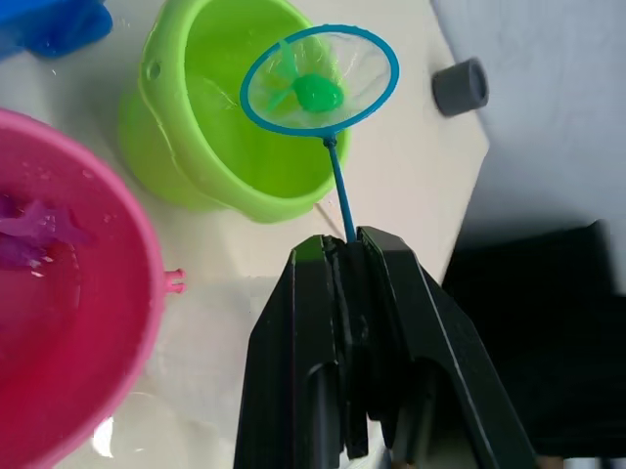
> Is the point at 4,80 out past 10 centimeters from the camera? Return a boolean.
true
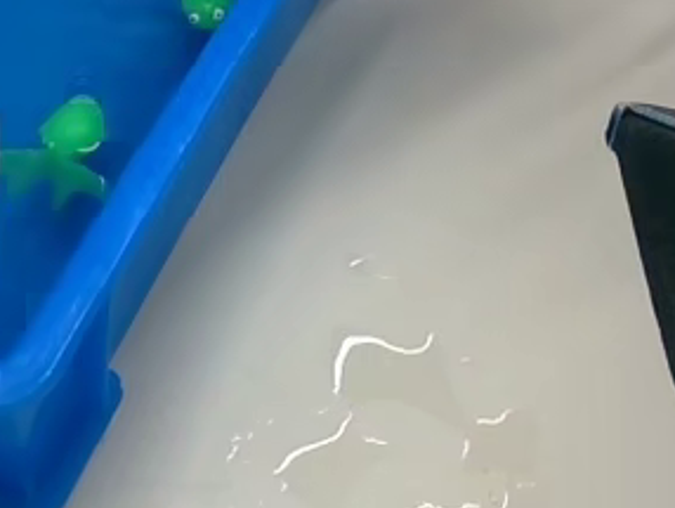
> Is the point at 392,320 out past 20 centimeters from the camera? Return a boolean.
true
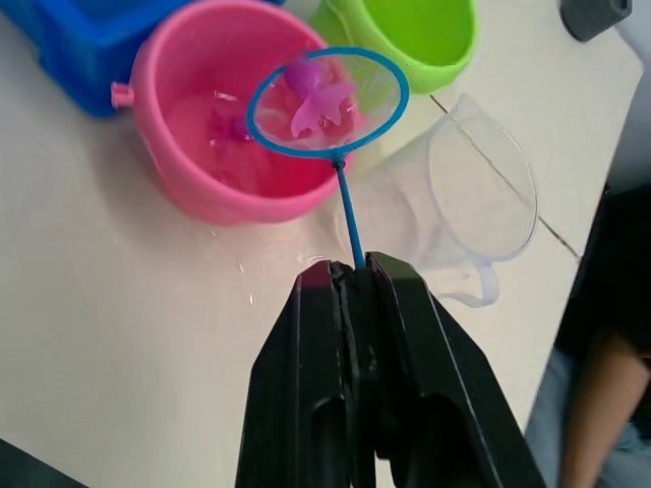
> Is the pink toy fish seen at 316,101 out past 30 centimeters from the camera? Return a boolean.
false
